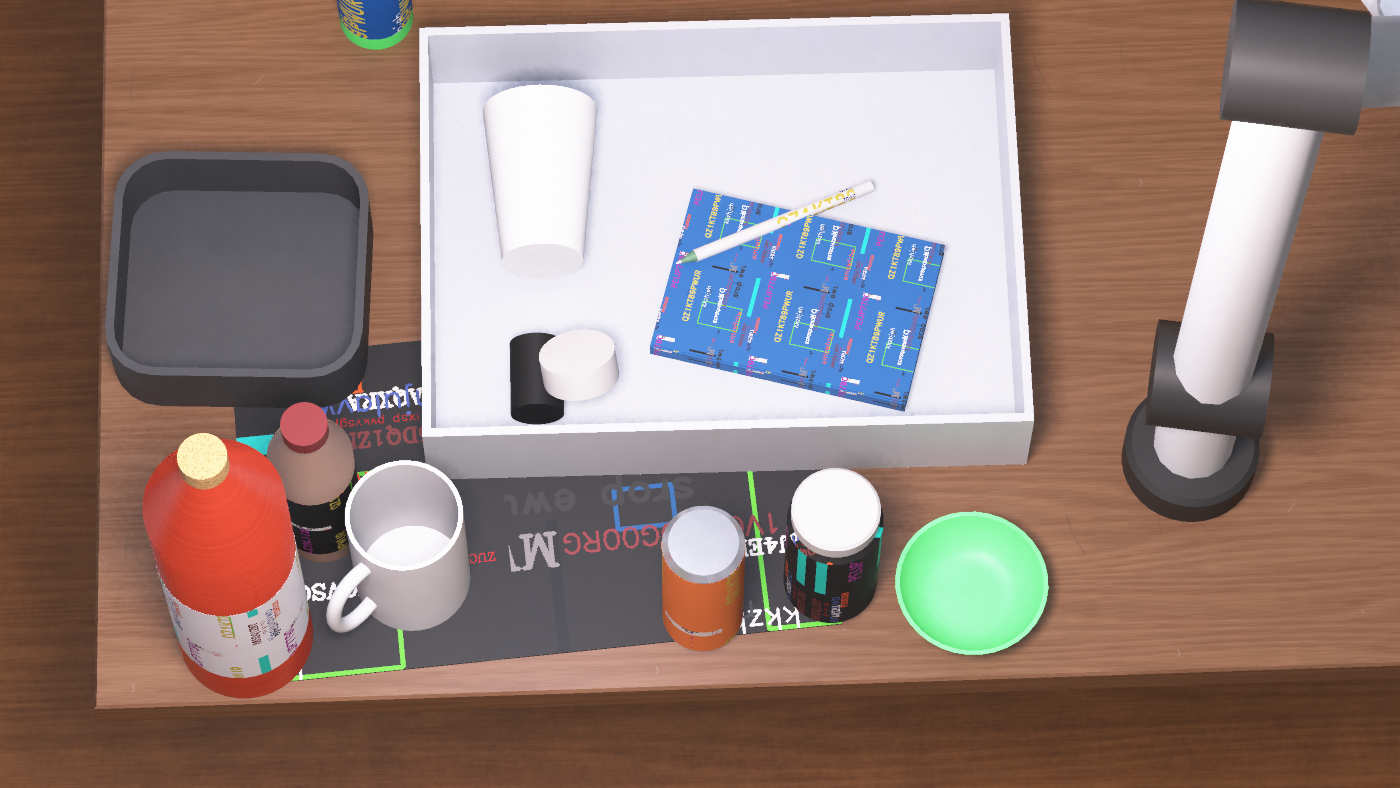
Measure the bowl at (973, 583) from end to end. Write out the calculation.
Physical span: about 9.9 cm
Edges: (896, 583), (1047, 583)
Span in the image = 1047 - 896 = 151 px
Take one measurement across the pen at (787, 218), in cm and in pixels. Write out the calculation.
Physical span: about 14.8 cm
Edges: (676, 263), (873, 184)
Span in the image = sqrt((873 - 676)^2 + (263 - 184)^2) = 212 px
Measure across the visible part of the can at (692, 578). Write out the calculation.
Physical span: about 5.2 cm
Edges: (662, 578), (743, 578)
Span in the image = 743 - 662 = 81 px
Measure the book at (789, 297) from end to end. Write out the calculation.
Physical span: about 17.6 cm
Edges: (671, 270), (924, 328)
Span in the image = sqrt((924 - 671)^2 + (328 - 270)^2) = 260 px
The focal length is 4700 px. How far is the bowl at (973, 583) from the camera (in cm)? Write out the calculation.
Distance from the camera = focal length * physical span / span in the image = 4700 * 9.9 / 151 = 308.1 cm
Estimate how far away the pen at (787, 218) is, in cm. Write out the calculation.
Distance from the camera = focal length * physical span / span in the image = 4700 * 14.8 / 212 = 328.1 cm
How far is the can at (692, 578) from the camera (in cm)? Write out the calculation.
Distance from the camera = focal length * physical span / span in the image = 4700 * 5.2 / 81 = 301.7 cm
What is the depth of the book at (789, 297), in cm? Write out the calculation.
Distance from the camera = focal length * physical span / span in the image = 4700 * 17.6 / 260 = 318.2 cm
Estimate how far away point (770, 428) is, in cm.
307.3
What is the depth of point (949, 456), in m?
3.127
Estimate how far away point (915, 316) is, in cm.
316.7
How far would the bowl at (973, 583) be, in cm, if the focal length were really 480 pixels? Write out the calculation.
Distance from the camera = focal length * physical span / span in the image = 480 * 9.9 / 151 = 31.5 cm
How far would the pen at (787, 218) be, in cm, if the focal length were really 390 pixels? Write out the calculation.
Distance from the camera = focal length * physical span / span in the image = 390 * 14.8 / 212 = 27.2 cm
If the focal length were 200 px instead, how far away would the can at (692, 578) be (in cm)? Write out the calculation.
Distance from the camera = focal length * physical span / span in the image = 200 * 5.2 / 81 = 12.8 cm
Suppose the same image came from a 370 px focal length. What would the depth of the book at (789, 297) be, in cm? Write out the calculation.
Distance from the camera = focal length * physical span / span in the image = 370 * 17.6 / 260 = 25.0 cm
